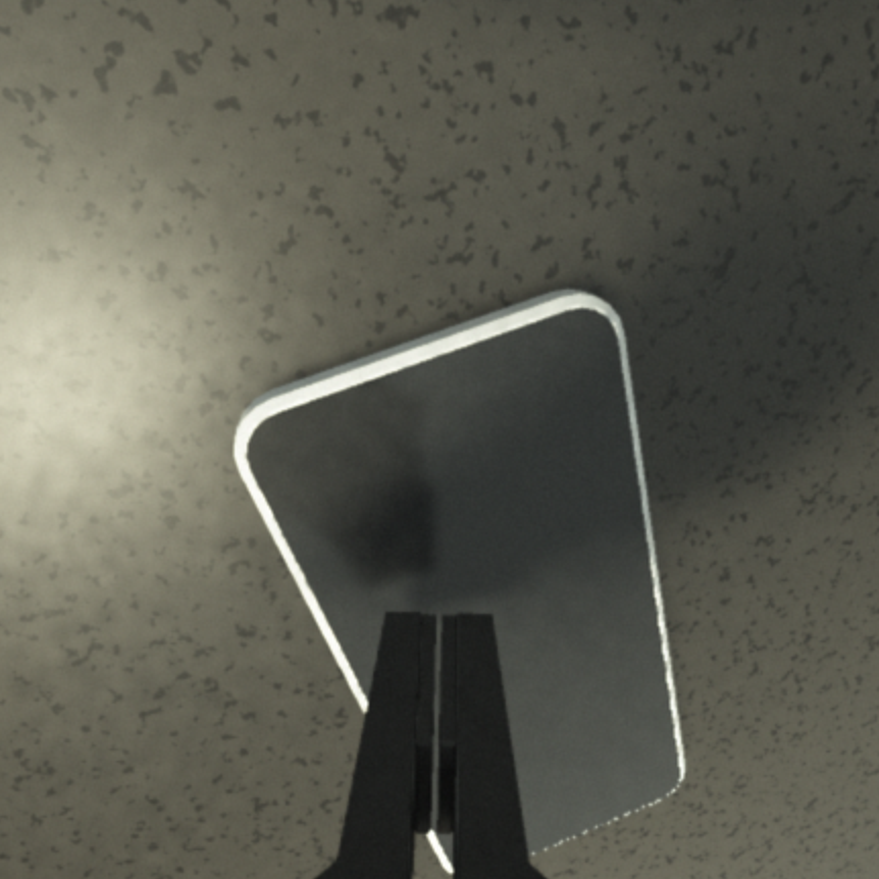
Depth estimate for point (54, 198), please. Answer: Roughly 9.2 centimetres
For the tool to point directly at the phone @ (490, 523), does it move up or down in the camera picture? Answer: Up
Tell me if the phone @ (490, 523) is further right than the fingers. (Y/N) Answer: Y
